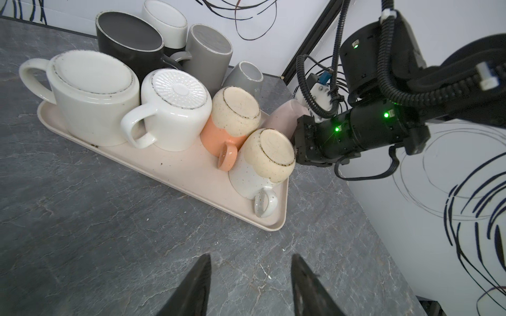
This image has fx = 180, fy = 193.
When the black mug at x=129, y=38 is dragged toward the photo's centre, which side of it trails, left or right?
left
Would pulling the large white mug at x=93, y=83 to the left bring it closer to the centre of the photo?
no
